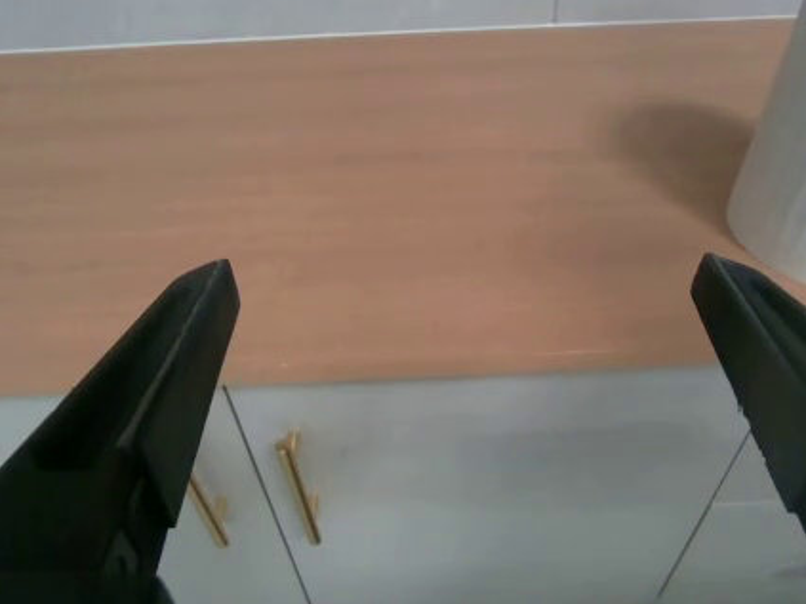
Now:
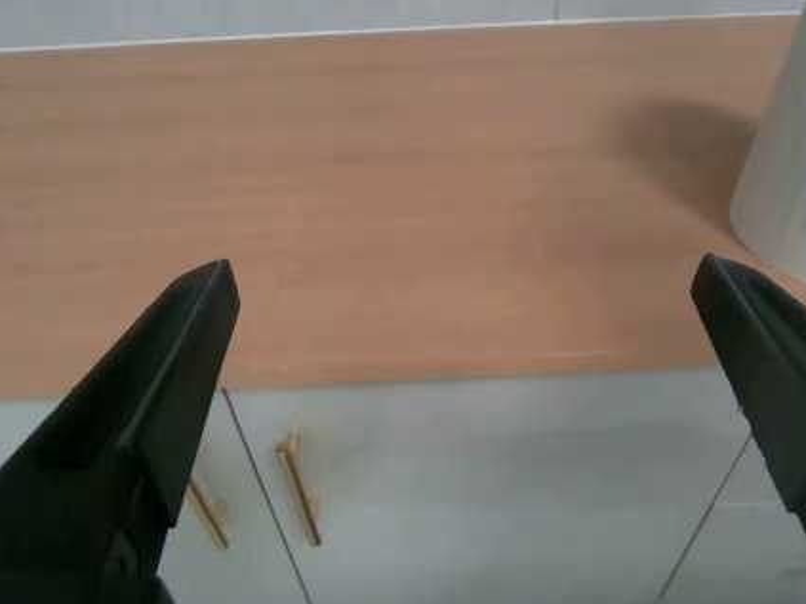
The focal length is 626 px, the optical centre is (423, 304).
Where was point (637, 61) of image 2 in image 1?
[636, 64]
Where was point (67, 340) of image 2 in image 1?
[69, 338]
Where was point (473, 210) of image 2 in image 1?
[473, 210]
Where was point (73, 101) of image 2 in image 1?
[75, 102]
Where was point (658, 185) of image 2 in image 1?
[656, 186]
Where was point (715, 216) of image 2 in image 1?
[713, 216]
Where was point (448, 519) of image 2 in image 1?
[448, 518]
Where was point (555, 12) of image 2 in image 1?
[554, 15]
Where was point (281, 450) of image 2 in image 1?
[280, 448]
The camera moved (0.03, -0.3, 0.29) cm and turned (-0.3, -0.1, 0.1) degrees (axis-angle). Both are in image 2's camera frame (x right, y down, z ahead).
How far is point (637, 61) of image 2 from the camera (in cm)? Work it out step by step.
Same point in image 1: (636, 64)
Lens distortion: small
Corrected for the turn = (636, 64) rotated by (0.3, 0.1, -0.1) degrees = (637, 60)
Parallax in y = 60 − 61 = -1 px, too small to triangulate
Depth ≈ 75.2 cm
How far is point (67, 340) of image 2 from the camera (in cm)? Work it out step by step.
Same point in image 1: (69, 338)
Lens distortion: small
Corrected for the turn = (69, 338) rotated by (0.3, 0.1, -0.1) degrees = (71, 335)
Parallax in y = 335 − 340 = -5 px, too small to triangulate
Depth ≈ 42.1 cm
